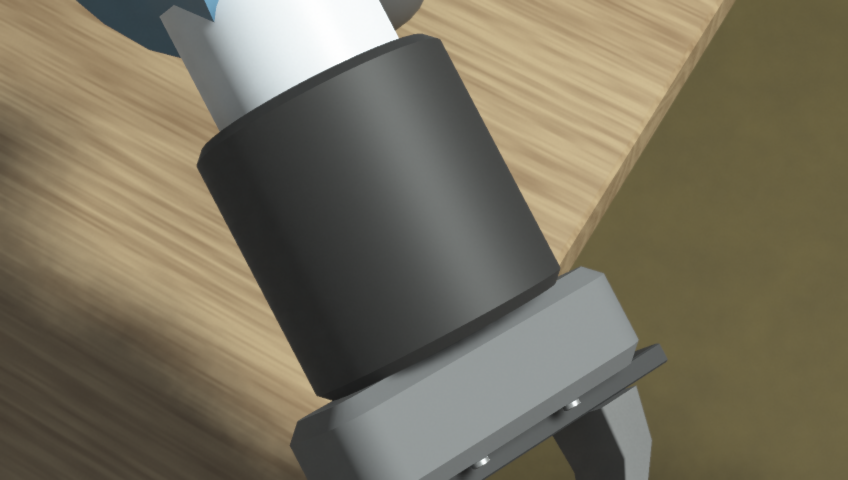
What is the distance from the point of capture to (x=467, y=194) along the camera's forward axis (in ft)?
1.34

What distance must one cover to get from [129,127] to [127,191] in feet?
0.09

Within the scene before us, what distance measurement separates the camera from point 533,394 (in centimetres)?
42.1

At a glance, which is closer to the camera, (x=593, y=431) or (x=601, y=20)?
(x=593, y=431)

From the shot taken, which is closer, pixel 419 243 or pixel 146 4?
pixel 419 243

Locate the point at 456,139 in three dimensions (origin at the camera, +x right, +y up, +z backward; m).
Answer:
(0.008, 0.025, -0.411)

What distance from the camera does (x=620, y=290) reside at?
1378mm

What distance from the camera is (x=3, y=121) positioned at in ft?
2.00

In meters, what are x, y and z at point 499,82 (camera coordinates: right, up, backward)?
(0.029, 0.060, -0.619)

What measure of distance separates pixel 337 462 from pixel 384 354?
2.9 cm

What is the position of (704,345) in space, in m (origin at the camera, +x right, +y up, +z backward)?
(0.234, -0.088, -1.356)

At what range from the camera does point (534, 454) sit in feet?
4.30

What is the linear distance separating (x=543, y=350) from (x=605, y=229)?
0.99m

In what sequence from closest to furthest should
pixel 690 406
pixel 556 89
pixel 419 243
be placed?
1. pixel 419 243
2. pixel 556 89
3. pixel 690 406

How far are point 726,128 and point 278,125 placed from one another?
43.15 inches

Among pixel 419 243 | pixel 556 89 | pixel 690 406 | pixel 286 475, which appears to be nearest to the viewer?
pixel 419 243

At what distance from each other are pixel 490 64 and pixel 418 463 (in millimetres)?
256

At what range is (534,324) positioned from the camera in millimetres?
428

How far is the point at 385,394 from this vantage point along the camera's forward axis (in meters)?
0.40

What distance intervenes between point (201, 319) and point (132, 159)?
0.234ft

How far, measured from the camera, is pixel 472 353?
415 millimetres

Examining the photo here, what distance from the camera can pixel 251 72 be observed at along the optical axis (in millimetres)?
411
